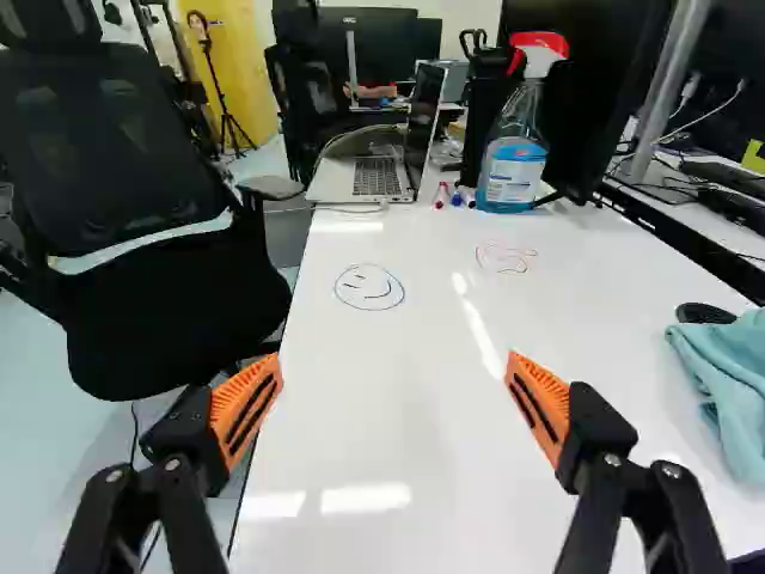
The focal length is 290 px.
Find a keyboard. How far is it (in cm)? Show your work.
Location: (375, 178)
Endpoints: (354, 176), (397, 176)
Span in pixels = 397 - 354 = 43 px
Physical span: about 10.1 cm
Distance = focal length * physical span / span in pixels = 290 * 10.1 / 43 = 68.1 cm
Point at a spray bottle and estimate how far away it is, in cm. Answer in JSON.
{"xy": [508, 188], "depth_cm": 52.5}
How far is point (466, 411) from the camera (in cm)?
24.5
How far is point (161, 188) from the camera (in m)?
0.673
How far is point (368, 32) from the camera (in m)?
1.532
